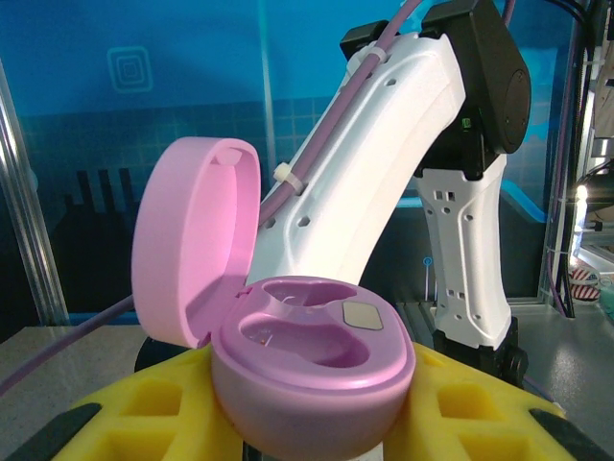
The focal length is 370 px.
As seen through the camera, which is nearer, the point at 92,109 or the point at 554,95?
the point at 554,95

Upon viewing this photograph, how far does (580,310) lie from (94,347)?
88.8cm

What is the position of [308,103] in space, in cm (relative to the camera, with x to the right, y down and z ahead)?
(0.3, -22.4, 66.0)

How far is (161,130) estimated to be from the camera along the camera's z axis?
0.687 m

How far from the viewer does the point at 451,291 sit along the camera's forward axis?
0.359 m

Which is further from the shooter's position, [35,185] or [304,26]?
[35,185]

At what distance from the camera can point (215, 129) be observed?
0.681 m

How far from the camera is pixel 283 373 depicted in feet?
0.206

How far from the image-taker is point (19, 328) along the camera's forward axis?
73.0 centimetres

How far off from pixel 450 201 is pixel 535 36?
19.82 inches

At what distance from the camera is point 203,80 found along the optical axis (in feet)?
2.161

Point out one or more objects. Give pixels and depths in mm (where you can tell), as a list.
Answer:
- well [289, 338]: 81 mm
- open case [312, 369]

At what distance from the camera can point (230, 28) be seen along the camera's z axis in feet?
2.074

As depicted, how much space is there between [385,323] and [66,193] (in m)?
0.819

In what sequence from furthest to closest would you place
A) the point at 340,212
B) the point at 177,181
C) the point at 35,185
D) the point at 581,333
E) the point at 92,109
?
the point at 35,185
the point at 92,109
the point at 581,333
the point at 340,212
the point at 177,181

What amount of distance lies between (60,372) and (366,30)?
66.6 centimetres

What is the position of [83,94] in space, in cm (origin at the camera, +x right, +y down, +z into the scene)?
(-40.8, -24.7, 67.6)

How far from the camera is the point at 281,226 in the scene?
175mm
